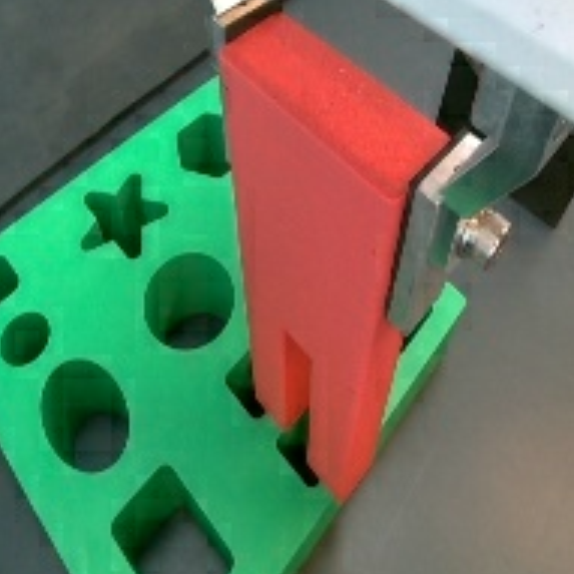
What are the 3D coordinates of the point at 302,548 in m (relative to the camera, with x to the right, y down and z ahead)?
(0.007, 0.095, 0.224)

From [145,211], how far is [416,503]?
221 millimetres

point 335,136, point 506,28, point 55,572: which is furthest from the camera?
point 55,572

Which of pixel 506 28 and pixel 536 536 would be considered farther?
pixel 536 536

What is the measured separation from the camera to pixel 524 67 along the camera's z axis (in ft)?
0.23

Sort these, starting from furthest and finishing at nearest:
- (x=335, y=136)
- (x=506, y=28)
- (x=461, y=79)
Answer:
1. (x=461, y=79)
2. (x=335, y=136)
3. (x=506, y=28)

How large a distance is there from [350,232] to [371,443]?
4.06 inches

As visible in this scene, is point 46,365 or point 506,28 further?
point 46,365

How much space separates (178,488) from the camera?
24.3 cm

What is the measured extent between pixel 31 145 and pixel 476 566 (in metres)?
0.39

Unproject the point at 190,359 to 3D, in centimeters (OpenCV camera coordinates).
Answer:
(-5.2, 3.0, 25.8)

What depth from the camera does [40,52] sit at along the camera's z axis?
1.239 feet

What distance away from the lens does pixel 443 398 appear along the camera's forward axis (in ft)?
1.01

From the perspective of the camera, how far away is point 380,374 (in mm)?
167

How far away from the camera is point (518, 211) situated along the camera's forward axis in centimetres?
38.9

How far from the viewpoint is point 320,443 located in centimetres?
20.7

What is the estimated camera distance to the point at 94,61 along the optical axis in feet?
1.32

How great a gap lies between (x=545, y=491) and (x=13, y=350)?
0.32 metres

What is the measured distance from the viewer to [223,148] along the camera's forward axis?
370mm

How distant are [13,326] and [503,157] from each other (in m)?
0.27

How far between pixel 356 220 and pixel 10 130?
0.34 metres

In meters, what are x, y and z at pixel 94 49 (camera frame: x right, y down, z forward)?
(-0.162, -0.150, 0.401)

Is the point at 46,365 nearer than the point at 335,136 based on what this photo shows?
No
